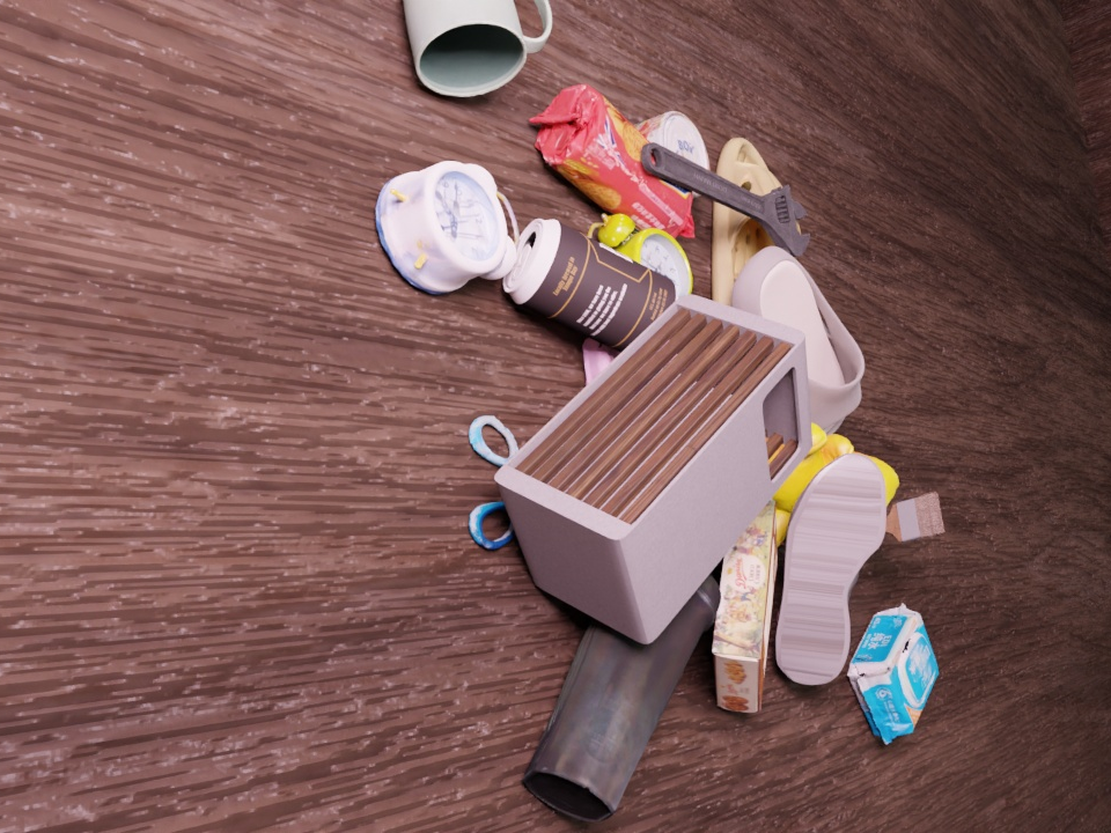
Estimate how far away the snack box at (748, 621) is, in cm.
93.2
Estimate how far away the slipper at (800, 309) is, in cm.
108.6
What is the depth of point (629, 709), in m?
0.75
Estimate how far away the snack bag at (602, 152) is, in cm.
93.0
